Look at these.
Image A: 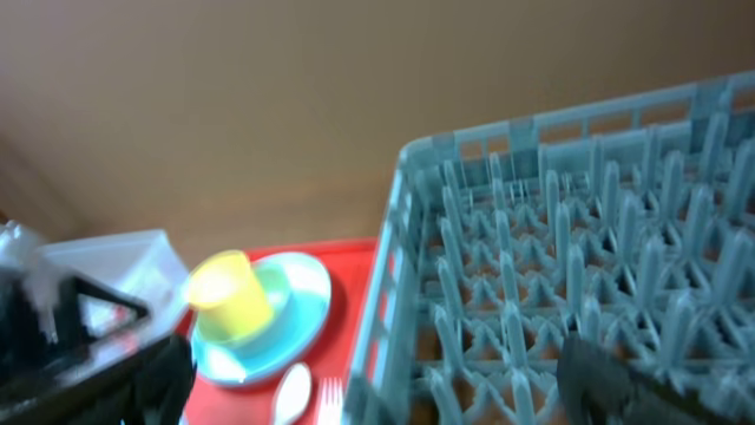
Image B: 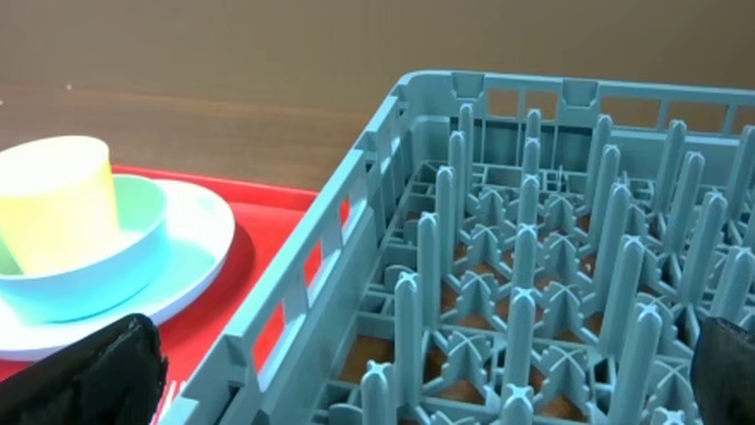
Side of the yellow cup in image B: left.
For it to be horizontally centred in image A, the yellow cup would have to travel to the right.
